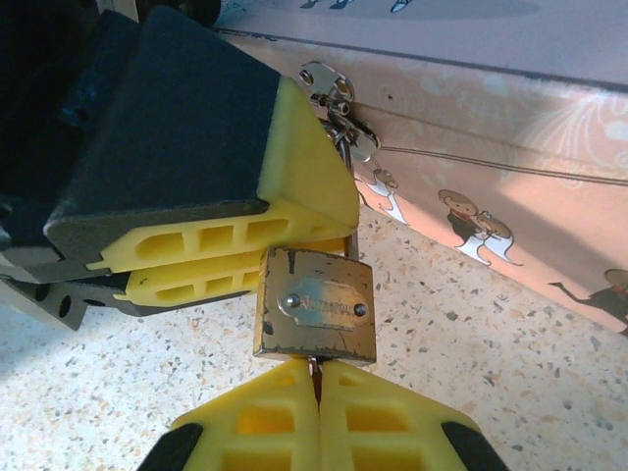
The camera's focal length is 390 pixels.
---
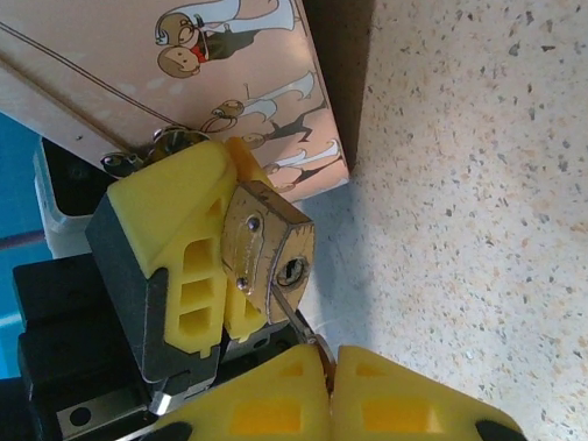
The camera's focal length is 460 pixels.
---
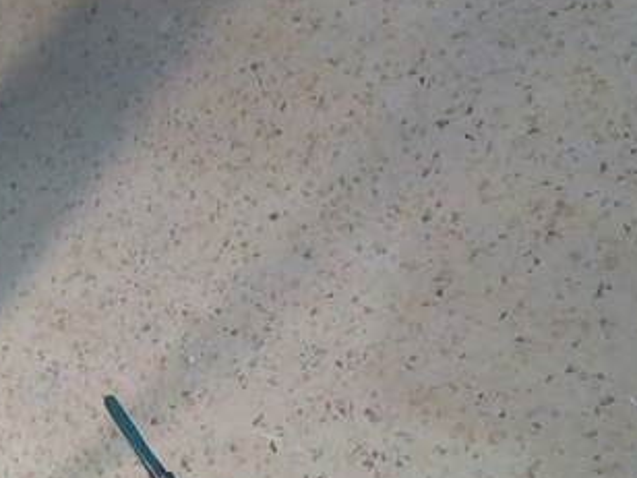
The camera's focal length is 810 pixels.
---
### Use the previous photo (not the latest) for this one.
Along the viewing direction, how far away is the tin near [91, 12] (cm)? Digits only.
10.5

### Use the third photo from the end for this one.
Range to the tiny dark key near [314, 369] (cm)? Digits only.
8.6

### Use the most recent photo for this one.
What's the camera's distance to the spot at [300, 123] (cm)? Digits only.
32.1

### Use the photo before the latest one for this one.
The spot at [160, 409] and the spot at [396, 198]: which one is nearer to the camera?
spot at [160, 409]

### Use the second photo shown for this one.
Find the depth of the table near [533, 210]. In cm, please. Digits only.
13.0

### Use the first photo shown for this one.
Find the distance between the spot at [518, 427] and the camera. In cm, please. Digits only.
11.1

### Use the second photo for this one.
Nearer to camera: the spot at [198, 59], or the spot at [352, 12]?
spot at [198, 59]

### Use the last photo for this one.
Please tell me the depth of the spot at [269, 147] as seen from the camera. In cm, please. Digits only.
32.4

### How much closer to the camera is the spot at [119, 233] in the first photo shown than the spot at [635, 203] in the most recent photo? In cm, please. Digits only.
17.4

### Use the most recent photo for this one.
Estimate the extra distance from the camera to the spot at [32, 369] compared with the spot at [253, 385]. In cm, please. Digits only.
6.5

